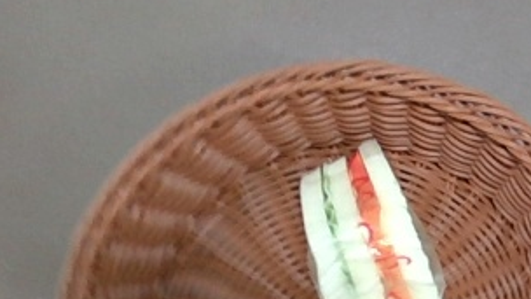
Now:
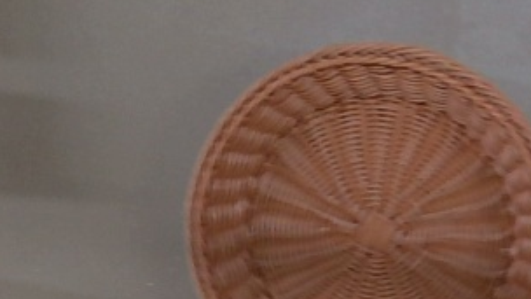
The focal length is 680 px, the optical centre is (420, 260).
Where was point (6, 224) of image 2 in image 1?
out of view
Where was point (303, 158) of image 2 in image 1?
[274, 208]
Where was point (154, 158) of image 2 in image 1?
[53, 149]
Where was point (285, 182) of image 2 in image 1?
[238, 236]
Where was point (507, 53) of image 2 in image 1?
out of view
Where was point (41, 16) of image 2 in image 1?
out of view
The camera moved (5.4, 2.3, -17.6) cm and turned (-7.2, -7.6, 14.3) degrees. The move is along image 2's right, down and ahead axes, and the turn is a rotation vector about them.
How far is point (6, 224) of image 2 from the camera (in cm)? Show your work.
Same point in image 1: out of view, so can't triangulate
Depth ≈ 59.6 cm
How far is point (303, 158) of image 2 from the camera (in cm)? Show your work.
Same point in image 1: (274, 208)
Lens distortion: small
With the camera's turn undone = (274, 208) rotated by (7.2, 7.6, -14.3) degrees = (345, 150)
Disparity in x = 345 - 303 = 42 px
Pixels from centre = 345 - 420 = -75 px
Depth = (focal length · move right - pixels from centre · move ahead) / disparity = (680 · 5.4 - (-75) · (-17.6)) / 42 = (3672 - 1320) / 42 = 2352 / 42 = 56.0 cm
